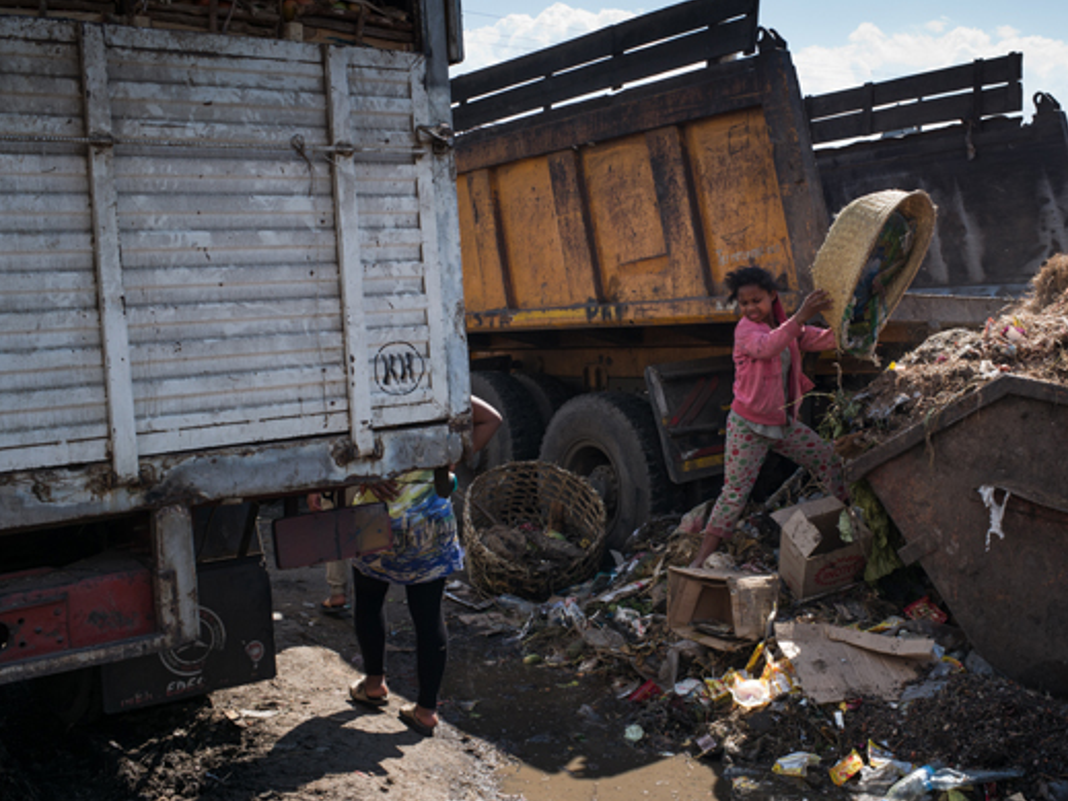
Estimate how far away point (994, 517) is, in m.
3.082
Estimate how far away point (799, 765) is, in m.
2.965
